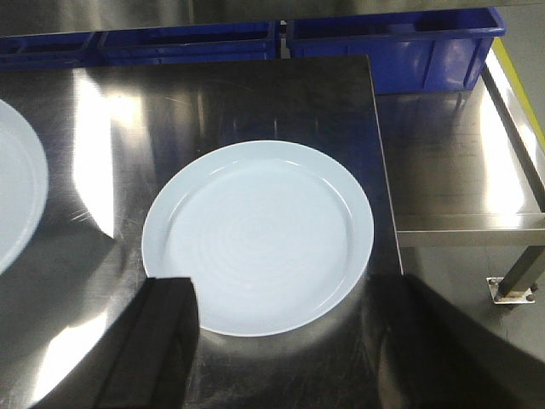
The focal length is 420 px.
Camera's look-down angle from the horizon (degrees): 52°
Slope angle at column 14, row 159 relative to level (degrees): 31°
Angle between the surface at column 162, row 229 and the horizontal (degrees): 38°
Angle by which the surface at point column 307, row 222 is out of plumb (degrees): 88°
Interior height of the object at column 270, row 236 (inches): 0.6 inches
